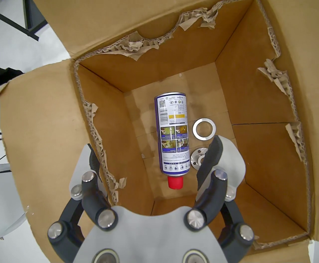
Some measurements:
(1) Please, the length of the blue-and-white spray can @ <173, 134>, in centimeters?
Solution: Around 19.7 cm, longest side.
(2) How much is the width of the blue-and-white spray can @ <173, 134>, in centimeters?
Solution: That'd be about 6.0 cm.
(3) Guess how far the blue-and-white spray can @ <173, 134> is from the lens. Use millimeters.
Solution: The depth is 232 mm.
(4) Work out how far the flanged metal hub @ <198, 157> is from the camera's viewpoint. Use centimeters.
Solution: 27.9 cm from the camera.
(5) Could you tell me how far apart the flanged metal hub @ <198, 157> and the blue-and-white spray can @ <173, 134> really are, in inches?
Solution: I'd say 3.8 in.
